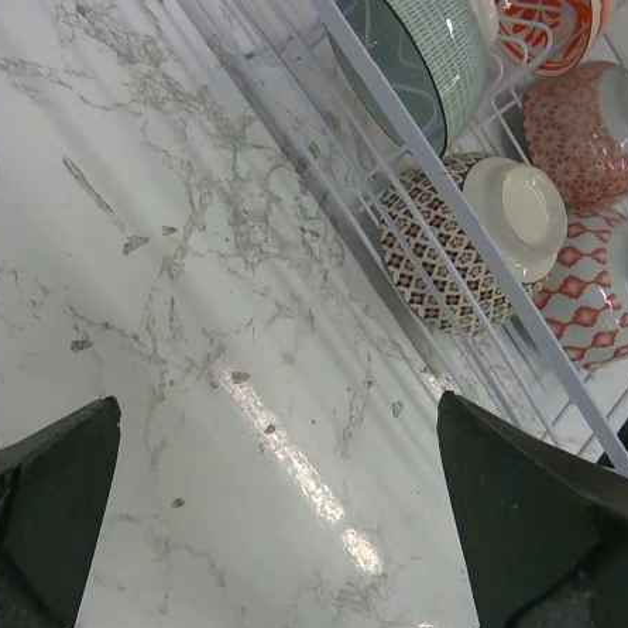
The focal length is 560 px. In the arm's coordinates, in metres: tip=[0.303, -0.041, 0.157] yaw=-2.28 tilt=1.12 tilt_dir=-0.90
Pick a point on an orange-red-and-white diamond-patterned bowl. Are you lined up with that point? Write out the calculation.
Orange-red-and-white diamond-patterned bowl: pixel (616, 282)
Going straight down, the gripper lands at: (178, 434)
Offset right in the picture ≈ 0.258 m
Offset up in the picture ≈ 0.092 m
Picture right, in the arm's axes = (cos(yaw), sin(yaw)) = (cos(-2.28), sin(-2.28)) = (-0.651, -0.759)
Picture up, in the arm's axes = (-sin(yaw), cos(yaw)) = (0.759, -0.651)
Move = offset right × picture right + offset up × picture up = 0.258 × (-0.651, -0.759) + 0.092 × (0.759, -0.651) = (-0.098, -0.256) m
Target = tip + move = (0.303, -0.041) + (-0.098, -0.256) = (0.205, -0.297) m
Distance to move = √((-0.098)² + (-0.256)²) = 0.274 m
Lined up (within 0.02 m)? 0.274 ≥ 0.02, so no
